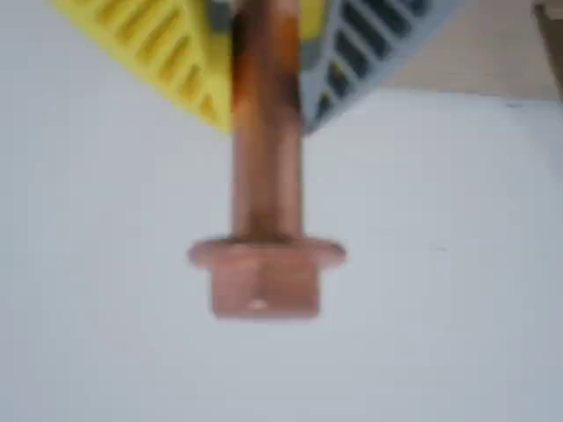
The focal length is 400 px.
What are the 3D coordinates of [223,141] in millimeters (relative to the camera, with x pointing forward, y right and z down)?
(406, -49, -66)

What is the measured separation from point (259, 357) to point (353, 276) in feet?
0.432

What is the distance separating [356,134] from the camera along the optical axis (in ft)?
1.361

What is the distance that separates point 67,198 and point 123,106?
113 mm

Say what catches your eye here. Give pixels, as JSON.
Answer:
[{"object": "bolt", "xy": [266, 202]}]

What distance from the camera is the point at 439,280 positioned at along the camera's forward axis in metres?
0.415

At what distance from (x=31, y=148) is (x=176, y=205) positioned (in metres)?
0.165

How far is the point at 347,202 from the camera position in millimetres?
418

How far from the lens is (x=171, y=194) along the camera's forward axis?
412 millimetres

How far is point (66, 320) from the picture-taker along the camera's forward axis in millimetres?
430

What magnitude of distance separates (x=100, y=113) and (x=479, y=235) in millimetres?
407

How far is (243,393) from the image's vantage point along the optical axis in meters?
0.428

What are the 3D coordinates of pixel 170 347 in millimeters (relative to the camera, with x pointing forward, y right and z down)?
(426, -108, 150)

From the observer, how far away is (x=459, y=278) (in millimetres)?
414

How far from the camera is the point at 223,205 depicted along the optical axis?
40.8cm
